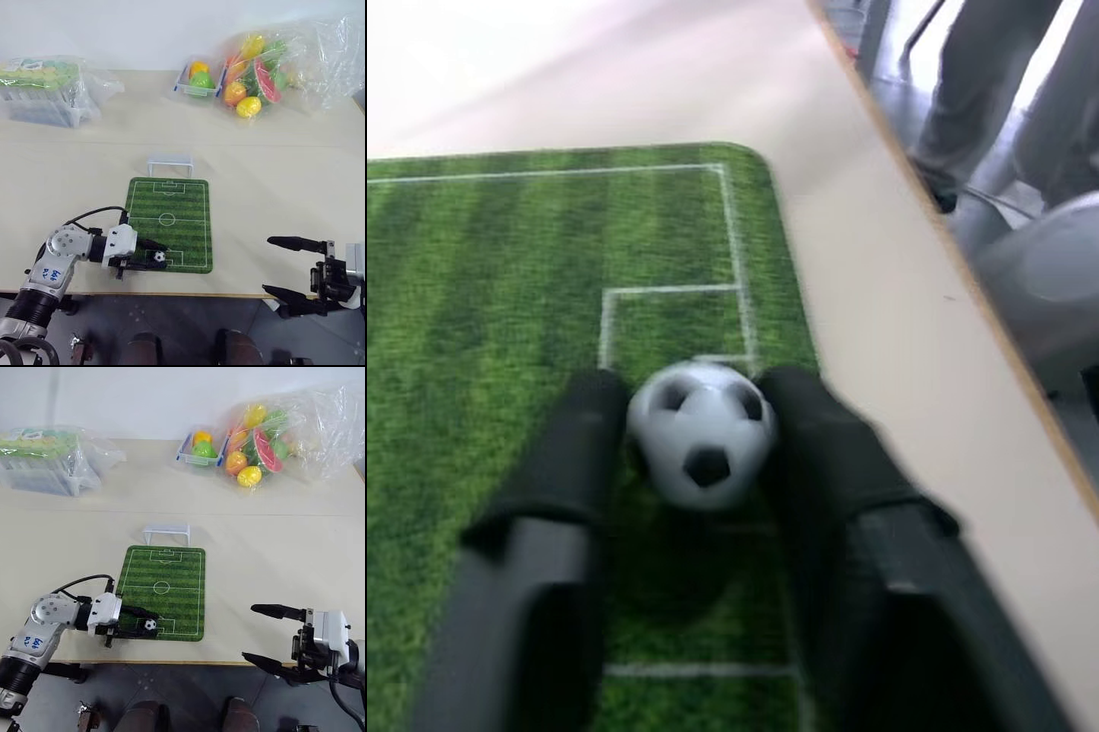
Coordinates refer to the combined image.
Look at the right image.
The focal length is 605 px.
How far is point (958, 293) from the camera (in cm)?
13.1
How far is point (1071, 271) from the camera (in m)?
0.323
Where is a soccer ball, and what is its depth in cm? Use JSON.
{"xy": [700, 432], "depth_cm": 8.3}
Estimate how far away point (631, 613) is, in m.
0.090
